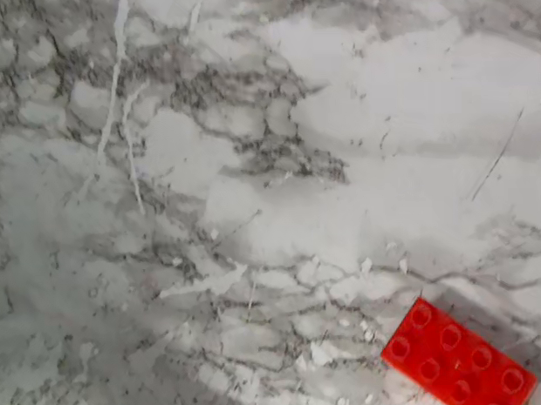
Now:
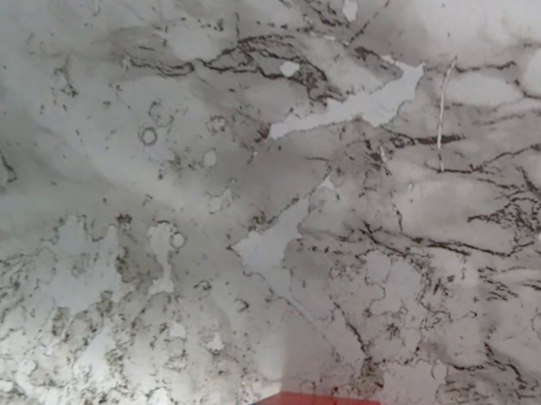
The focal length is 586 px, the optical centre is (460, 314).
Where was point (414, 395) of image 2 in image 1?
out of view
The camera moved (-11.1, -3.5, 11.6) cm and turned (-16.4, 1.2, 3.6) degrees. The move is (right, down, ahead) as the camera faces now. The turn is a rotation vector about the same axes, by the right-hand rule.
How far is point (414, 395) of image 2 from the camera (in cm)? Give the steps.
Same point in image 1: out of view, so can't triangulate
Depth ≈ 17.2 cm
